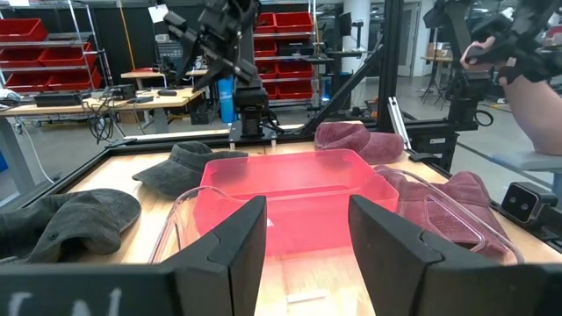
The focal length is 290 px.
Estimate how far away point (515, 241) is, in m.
0.37
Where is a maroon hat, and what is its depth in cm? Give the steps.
Location: (379, 146)
Endpoints: (316, 130), (400, 153)
Apparent size = sqrt((400 - 316)^2 + (153 - 130)^2) = 87 px
True size ≈ 19.7 cm
Distance = focal length * true size / apparent size = 290 * 19.7 / 87 = 65.7 cm
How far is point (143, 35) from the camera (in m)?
3.88
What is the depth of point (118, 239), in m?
0.36
